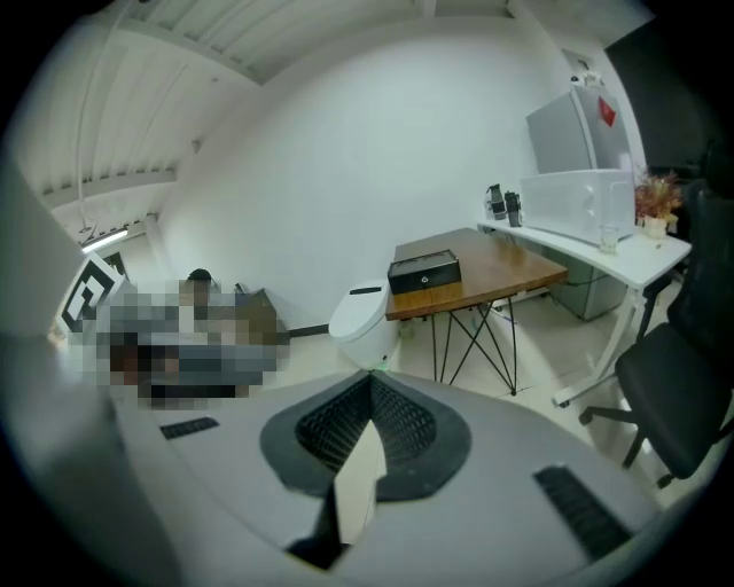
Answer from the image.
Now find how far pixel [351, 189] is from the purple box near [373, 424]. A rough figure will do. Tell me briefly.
There isn't a purple box in this view.
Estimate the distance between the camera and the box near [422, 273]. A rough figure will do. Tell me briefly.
Roughly 56 centimetres from the viewpoint.
